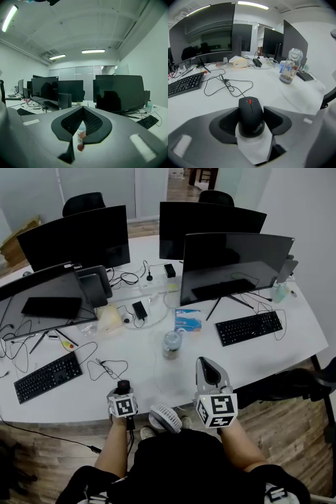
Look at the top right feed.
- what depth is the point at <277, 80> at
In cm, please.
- about 26.1cm
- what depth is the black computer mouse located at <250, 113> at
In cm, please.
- about 9.6cm
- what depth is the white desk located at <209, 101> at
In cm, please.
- about 11.7cm
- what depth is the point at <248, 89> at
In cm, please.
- about 18.2cm
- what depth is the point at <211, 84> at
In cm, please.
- about 17.4cm
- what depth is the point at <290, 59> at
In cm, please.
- about 17.8cm
